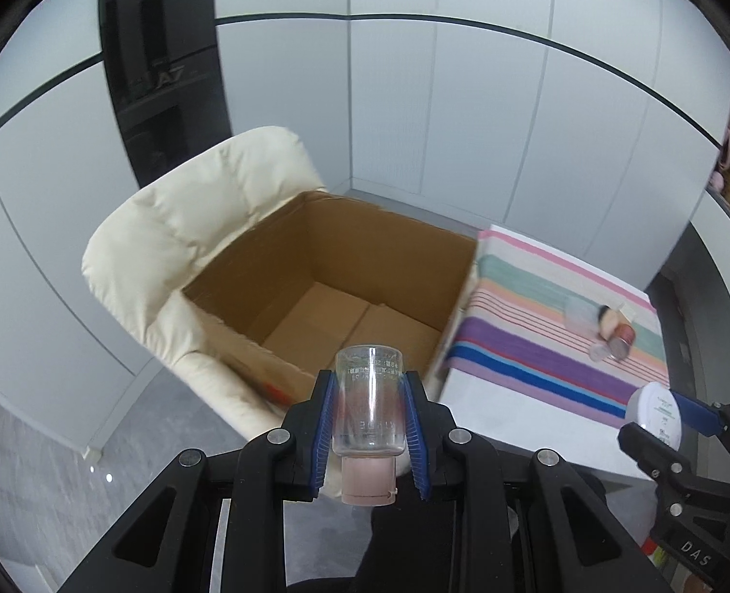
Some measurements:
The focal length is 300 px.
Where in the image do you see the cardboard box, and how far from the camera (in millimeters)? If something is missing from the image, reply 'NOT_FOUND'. (319, 288), 613 millimeters
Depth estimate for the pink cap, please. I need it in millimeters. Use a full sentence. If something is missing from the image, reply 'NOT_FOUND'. The estimated depth of the pink cap from the camera is 103 millimeters.
